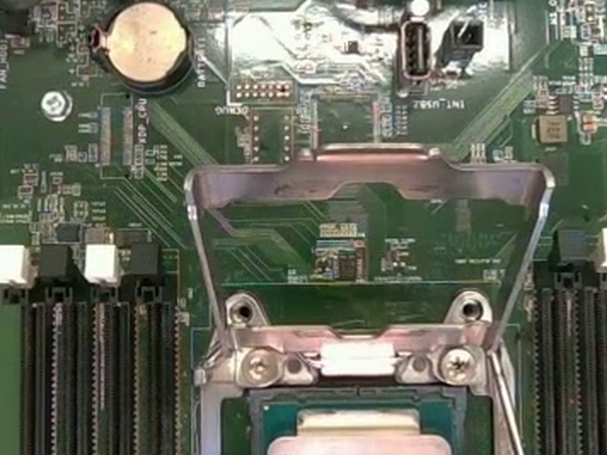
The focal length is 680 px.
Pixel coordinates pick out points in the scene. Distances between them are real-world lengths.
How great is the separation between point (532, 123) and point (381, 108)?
0.124ft

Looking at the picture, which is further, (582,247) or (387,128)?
(387,128)

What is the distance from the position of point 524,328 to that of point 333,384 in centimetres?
4.8

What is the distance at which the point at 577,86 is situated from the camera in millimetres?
167

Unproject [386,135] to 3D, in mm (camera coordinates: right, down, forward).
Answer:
(21, -23, 167)

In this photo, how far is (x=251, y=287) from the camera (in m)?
0.17

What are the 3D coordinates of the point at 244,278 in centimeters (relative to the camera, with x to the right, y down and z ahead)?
(-1.4, 1.2, 16.6)

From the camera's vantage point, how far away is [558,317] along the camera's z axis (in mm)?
161

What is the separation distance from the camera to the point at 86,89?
0.17 m

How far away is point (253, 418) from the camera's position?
0.16m

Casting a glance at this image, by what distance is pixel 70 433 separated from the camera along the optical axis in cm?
16.3

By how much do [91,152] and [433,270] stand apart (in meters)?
0.09

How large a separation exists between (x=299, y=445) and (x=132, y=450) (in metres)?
0.04

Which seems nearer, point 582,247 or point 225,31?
point 582,247

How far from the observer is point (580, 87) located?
0.546 ft

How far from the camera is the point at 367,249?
16.5 cm

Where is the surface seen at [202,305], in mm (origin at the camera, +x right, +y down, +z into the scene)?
(-25, 19, 166)

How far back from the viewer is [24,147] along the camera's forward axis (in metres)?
0.17

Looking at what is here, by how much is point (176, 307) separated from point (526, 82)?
103mm

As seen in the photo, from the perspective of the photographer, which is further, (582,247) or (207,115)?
(207,115)
